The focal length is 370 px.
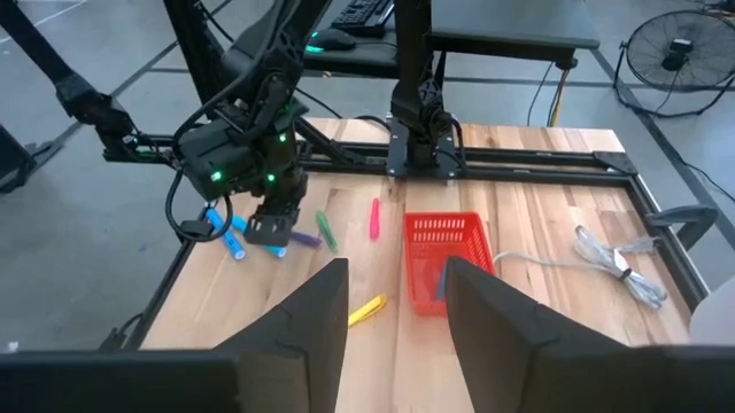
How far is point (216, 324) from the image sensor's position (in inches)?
19.96

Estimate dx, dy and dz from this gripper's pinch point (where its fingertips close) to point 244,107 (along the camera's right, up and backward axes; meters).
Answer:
(-0.138, 0.127, -0.286)

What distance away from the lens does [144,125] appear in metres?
2.35

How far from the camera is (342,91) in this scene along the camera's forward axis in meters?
2.52

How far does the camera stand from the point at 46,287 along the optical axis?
1.53m

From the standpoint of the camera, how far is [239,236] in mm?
615

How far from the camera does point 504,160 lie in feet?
2.35

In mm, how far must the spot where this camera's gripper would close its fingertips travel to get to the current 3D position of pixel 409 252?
437

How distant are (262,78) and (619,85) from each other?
3.02 meters

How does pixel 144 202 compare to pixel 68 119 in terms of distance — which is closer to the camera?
pixel 144 202

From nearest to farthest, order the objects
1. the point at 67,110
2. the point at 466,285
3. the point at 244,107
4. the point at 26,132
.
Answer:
1. the point at 466,285
2. the point at 244,107
3. the point at 67,110
4. the point at 26,132

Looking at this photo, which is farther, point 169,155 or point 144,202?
point 144,202

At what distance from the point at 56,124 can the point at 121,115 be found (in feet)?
7.38

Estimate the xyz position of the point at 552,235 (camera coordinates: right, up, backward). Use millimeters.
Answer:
(304, -43, -593)

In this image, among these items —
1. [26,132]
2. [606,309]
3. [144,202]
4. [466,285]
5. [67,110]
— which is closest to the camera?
[466,285]

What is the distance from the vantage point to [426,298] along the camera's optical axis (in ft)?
1.72

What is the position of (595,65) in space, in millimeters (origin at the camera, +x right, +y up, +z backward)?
(1776, 1096, -2818)

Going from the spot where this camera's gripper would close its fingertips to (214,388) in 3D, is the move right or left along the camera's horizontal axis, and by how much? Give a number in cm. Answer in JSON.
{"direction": "left", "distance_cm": 2.5}

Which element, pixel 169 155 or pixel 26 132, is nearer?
pixel 169 155

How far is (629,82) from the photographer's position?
262.5 cm

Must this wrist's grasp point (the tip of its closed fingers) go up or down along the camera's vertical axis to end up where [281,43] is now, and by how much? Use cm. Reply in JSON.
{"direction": "up", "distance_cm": 18.4}

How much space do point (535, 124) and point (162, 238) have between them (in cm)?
213.5

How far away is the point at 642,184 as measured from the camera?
0.65 m

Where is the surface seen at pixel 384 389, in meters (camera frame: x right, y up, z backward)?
(0.025, -0.214, -0.440)

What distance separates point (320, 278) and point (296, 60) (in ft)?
1.13

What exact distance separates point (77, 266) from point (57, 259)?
0.398ft

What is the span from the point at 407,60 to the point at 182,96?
251.0 centimetres
